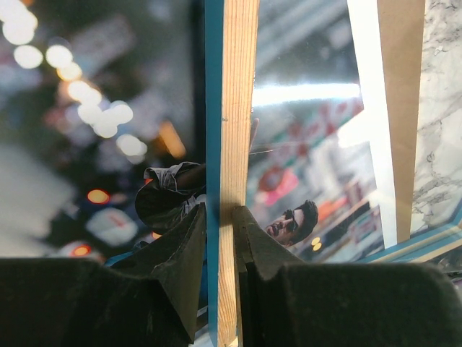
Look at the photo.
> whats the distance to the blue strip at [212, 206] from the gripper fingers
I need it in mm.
11 millimetres.
